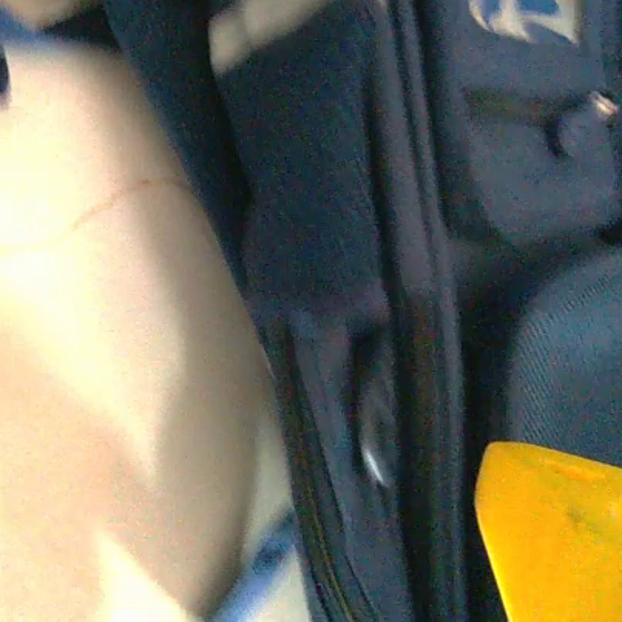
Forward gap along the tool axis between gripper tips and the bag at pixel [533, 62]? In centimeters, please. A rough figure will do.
14 cm
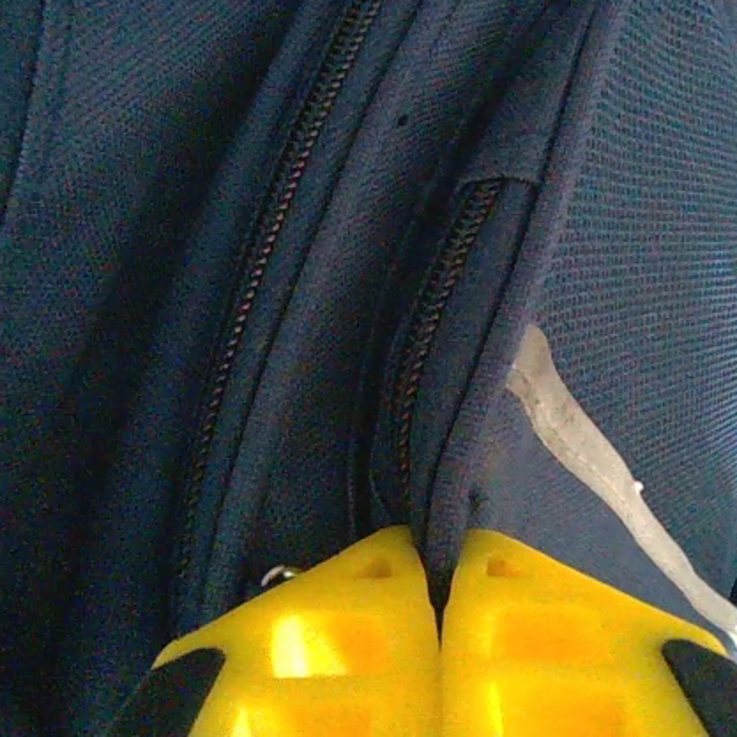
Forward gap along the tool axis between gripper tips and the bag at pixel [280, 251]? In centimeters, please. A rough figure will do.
2 cm
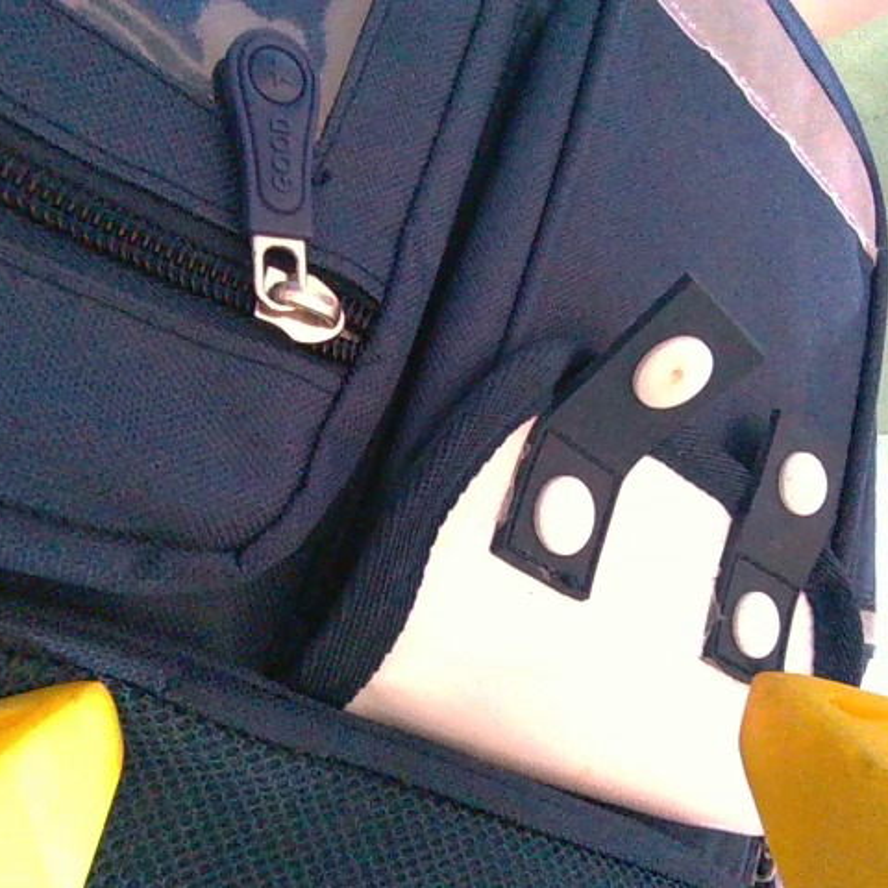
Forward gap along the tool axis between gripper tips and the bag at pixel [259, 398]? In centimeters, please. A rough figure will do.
3 cm
